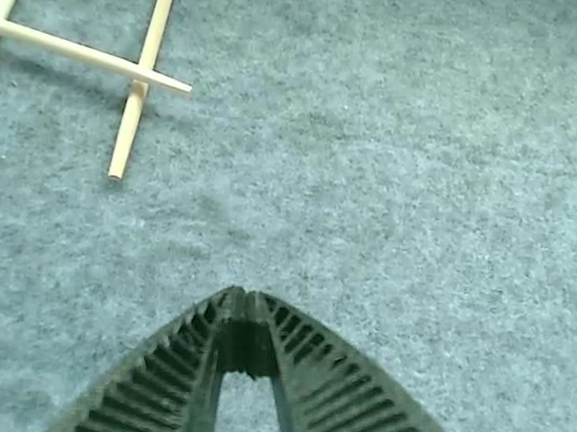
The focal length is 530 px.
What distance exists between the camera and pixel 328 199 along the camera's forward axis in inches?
8.06

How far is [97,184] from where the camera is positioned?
0.184m

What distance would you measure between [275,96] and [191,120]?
37 mm

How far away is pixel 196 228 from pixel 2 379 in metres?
0.074

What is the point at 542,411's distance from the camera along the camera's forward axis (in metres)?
0.197

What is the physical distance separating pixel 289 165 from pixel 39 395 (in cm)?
11.4

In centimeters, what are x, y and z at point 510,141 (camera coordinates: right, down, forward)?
(9.9, -3.4, 23.9)

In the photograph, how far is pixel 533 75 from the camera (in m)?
0.261

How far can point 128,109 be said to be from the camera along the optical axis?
193 mm

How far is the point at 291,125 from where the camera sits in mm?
214

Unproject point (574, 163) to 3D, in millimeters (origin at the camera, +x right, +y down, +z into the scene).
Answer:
(129, -24, 244)

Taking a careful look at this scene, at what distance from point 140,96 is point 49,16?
0.164ft

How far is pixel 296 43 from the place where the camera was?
23.0 cm

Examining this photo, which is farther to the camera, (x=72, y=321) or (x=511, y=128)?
(x=511, y=128)

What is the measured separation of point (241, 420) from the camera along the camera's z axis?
0.168m

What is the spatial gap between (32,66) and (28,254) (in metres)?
0.073

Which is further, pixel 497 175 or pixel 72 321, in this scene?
pixel 497 175

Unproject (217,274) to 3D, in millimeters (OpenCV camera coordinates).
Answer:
(-24, 20, 183)

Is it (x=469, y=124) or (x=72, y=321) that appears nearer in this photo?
(x=72, y=321)

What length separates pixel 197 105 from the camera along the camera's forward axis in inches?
8.09

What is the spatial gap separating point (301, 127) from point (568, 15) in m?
0.176
